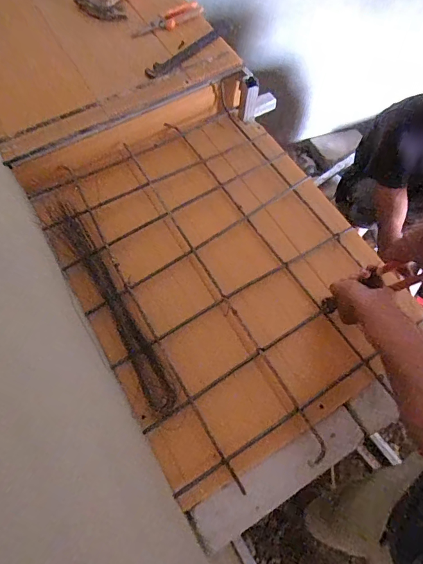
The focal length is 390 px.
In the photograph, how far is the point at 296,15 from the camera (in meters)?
1.36

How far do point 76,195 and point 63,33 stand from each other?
427mm

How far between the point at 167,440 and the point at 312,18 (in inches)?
58.90

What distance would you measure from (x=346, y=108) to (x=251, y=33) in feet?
1.99

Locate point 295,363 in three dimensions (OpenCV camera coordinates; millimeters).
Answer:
(142, 138, 652)

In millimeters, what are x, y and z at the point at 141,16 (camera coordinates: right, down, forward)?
(-176, -666, 968)

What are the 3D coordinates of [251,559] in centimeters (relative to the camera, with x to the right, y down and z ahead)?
(12.1, 84.4, 117.4)

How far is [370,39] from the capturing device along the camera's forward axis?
59.30 inches

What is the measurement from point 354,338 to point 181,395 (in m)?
0.31

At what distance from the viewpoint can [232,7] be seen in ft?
4.38

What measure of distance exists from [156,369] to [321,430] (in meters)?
0.28

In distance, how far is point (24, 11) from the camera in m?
0.90

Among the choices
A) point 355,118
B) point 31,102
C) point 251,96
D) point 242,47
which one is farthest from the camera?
point 355,118

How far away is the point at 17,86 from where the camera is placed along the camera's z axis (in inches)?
30.70

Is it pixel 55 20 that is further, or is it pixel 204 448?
pixel 55 20

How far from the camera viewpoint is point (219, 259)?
0.74 m

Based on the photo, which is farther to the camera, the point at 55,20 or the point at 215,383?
the point at 55,20

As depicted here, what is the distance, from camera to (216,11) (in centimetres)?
134.6

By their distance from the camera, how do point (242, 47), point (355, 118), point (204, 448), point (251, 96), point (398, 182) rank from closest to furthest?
point (204, 448), point (251, 96), point (398, 182), point (242, 47), point (355, 118)

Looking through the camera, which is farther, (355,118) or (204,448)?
(355,118)

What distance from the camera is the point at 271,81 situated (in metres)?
1.65

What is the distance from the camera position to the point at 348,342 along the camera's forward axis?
663 mm

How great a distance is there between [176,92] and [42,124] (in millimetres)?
279
